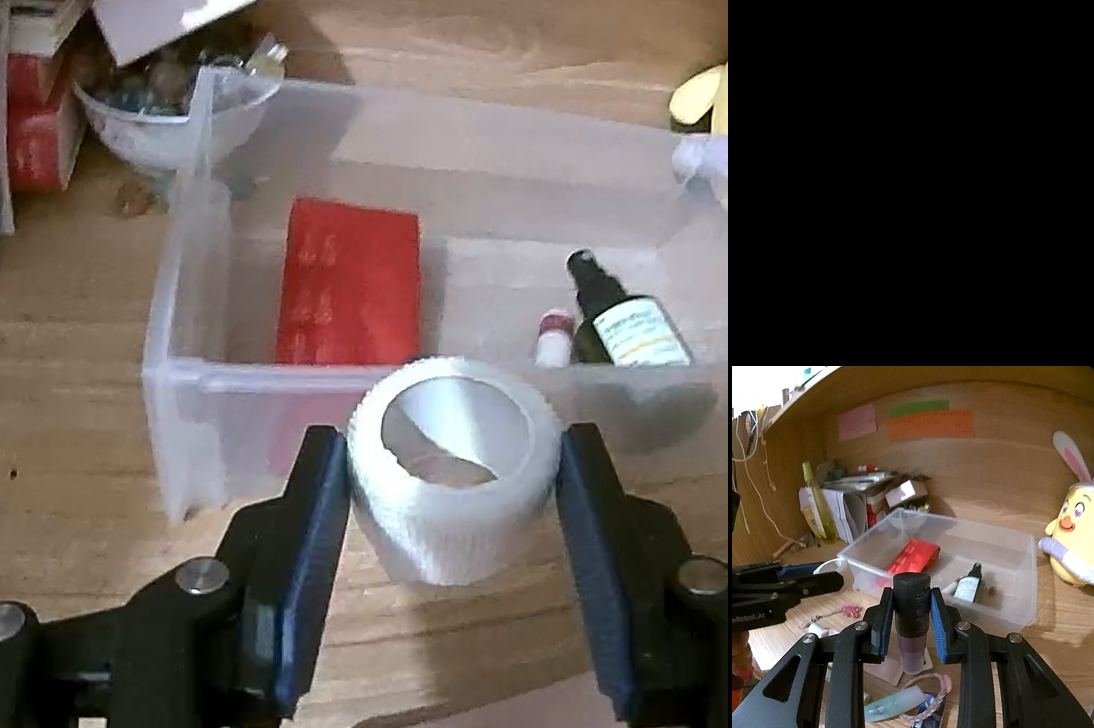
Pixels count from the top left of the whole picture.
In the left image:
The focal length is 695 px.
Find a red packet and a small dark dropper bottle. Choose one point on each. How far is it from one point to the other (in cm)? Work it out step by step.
Red packet: pixel (349, 282), depth: about 27.3 cm
Small dark dropper bottle: pixel (626, 321), depth: about 26.8 cm
Offset across the image: about 11.0 cm
Depth offset = 27.3 - 26.8 = 0.5 cm
Distance = sqrt(offset across the image^2 + depth offset^2) = sqrt(11.0^2 + 0.5^2) = 11.0 cm
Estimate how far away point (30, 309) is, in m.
0.249
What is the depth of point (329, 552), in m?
0.096
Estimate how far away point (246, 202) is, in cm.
31.3
